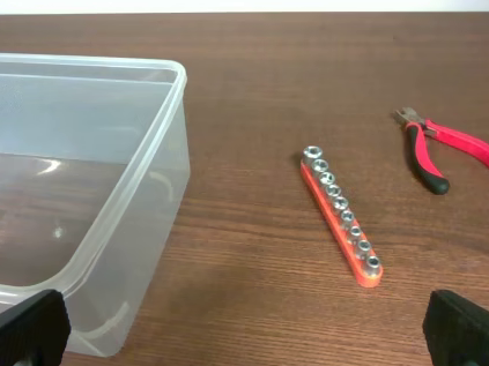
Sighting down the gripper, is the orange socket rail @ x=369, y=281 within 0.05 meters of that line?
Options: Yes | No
No
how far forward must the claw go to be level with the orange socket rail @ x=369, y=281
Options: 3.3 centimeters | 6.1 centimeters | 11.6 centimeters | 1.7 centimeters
11.6 centimeters
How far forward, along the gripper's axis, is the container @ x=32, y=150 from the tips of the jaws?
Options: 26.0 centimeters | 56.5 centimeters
26.0 centimeters
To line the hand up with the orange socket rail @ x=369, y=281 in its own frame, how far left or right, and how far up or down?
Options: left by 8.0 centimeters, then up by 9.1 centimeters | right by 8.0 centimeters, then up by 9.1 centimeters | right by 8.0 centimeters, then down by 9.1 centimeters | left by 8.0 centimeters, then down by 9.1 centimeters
right by 8.0 centimeters, then down by 9.1 centimeters
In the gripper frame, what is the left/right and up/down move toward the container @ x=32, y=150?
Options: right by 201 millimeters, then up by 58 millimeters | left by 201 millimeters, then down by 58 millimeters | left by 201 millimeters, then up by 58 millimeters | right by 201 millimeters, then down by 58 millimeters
left by 201 millimeters, then down by 58 millimeters
